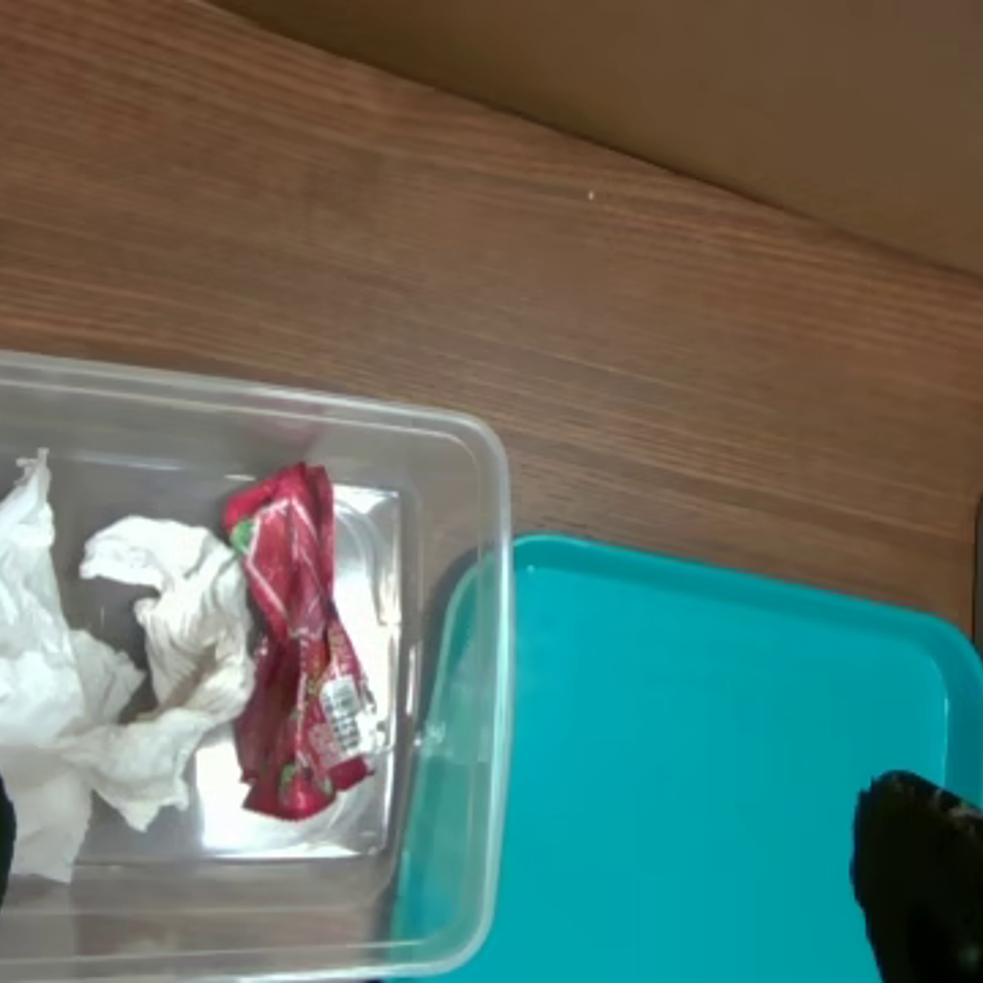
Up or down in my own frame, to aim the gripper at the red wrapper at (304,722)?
Down.

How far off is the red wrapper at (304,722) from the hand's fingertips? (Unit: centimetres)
Roughly 25.9 cm.

